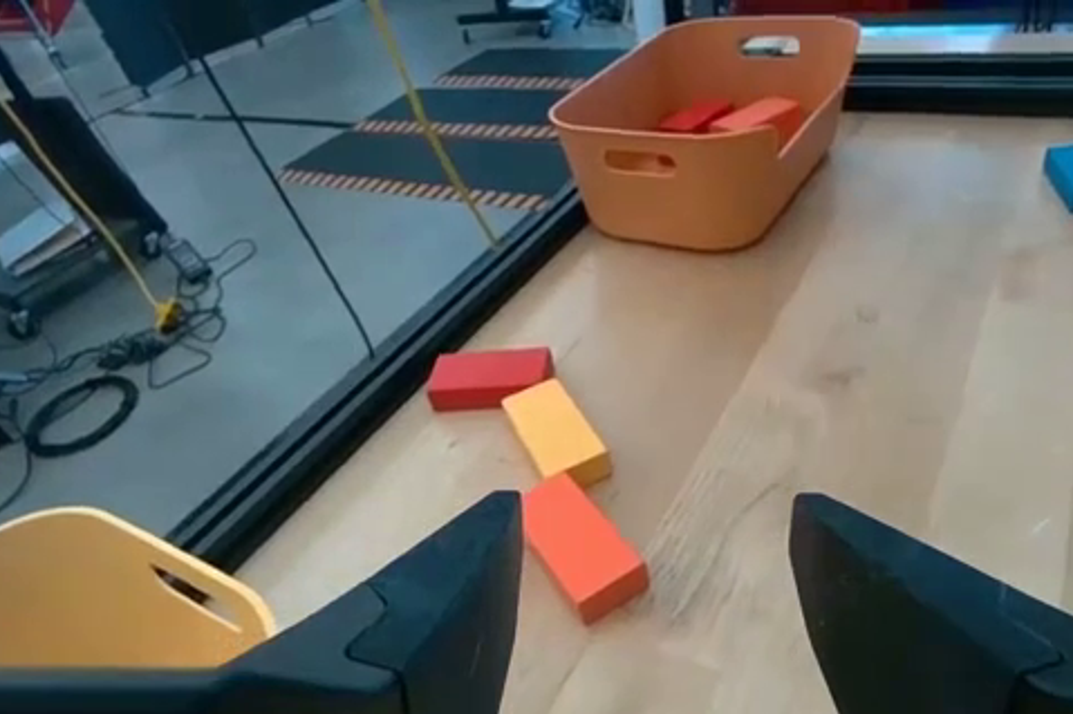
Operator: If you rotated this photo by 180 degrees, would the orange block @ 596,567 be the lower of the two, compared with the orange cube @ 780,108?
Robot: no
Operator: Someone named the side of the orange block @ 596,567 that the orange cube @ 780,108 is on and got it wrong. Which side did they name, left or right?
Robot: left
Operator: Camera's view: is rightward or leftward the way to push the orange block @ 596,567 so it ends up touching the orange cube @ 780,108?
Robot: rightward
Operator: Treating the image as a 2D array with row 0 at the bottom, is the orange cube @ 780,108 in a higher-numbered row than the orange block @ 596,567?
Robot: yes
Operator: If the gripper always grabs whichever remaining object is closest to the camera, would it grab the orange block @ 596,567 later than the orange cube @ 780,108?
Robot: no
